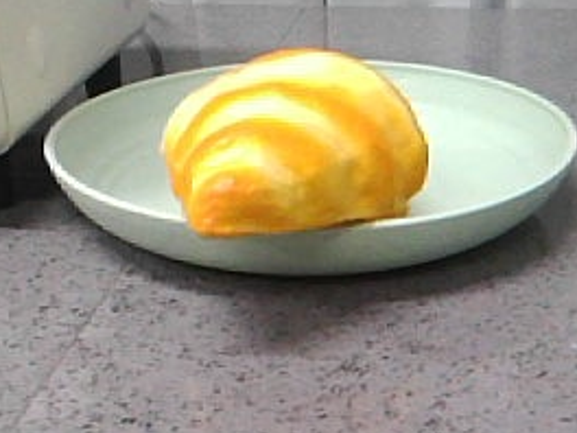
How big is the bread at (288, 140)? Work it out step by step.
True size ≈ 7.7 cm
Edges: (166, 161), (416, 120)
Size in the image = √((416 − 166)² + (161 − 120)²) = 253 px
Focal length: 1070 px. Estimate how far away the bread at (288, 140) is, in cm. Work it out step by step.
Depth = focal length × true size / size in the image = 1070 × 7.7 / 253 = 32.6 cm
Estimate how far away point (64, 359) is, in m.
0.31
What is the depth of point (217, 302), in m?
0.34
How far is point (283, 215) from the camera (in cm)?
29.4
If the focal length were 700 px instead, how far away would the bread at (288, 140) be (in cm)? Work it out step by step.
Depth = focal length × true size / size in the image = 700 × 7.7 / 253 = 21.3 cm
